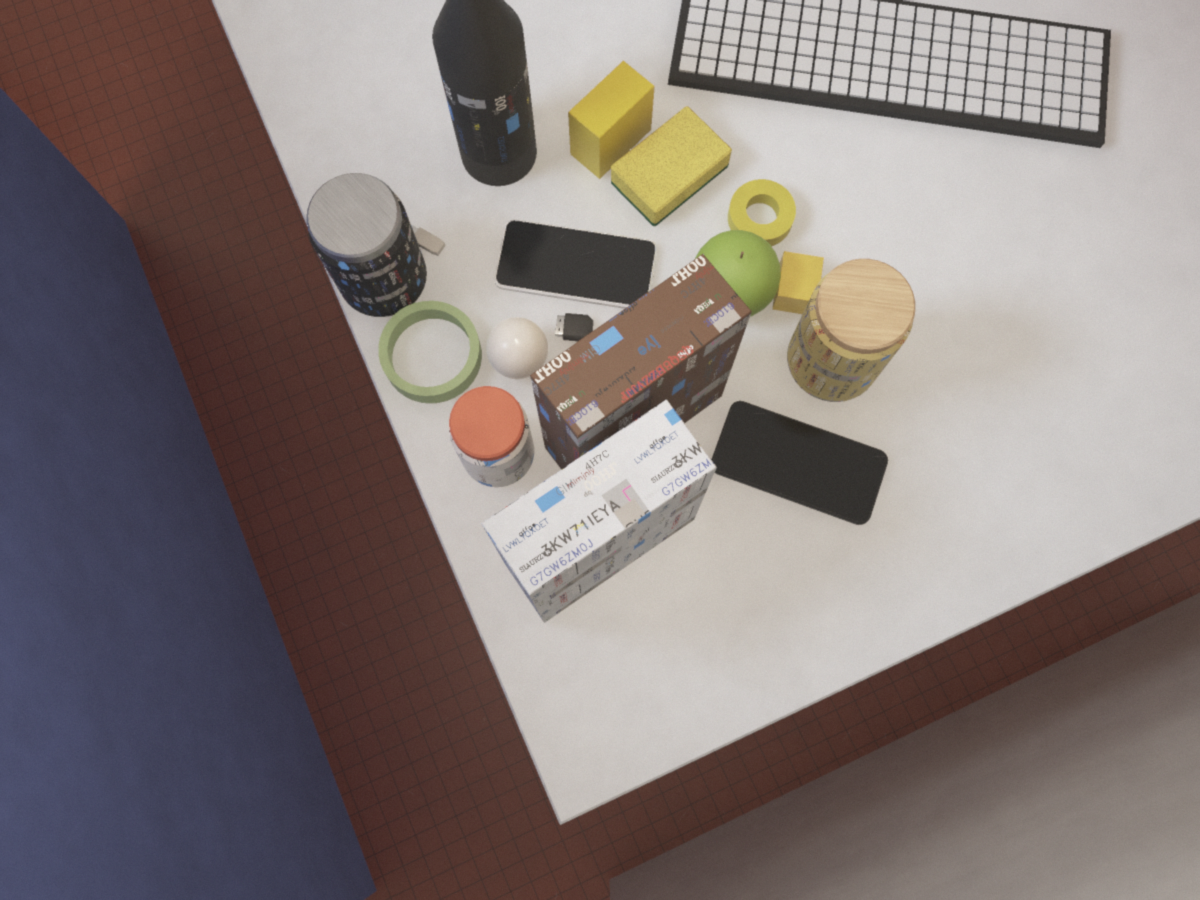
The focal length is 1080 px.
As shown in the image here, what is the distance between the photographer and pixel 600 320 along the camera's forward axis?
1030 millimetres

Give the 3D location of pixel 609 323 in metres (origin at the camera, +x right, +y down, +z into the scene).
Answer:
(0.007, -0.094, 0.803)

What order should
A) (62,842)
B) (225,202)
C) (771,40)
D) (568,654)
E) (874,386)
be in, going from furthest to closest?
(225,202), (771,40), (874,386), (568,654), (62,842)

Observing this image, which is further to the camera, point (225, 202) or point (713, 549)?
point (225, 202)

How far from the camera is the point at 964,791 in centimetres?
99.3

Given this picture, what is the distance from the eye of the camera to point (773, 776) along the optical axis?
1.550m

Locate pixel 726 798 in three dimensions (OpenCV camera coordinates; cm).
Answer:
(18.0, 49.7, 154.2)

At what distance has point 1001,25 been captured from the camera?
1.091 metres

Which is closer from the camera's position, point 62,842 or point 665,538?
point 62,842

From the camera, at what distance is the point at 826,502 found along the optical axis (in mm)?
976

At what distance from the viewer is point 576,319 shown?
101.8 cm

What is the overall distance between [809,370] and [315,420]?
96.1cm

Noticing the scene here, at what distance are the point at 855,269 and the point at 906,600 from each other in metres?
0.298

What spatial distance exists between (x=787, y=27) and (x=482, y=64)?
14.68 inches

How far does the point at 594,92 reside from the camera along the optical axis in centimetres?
100.4

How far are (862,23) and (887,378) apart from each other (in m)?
0.372

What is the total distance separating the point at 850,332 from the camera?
876mm
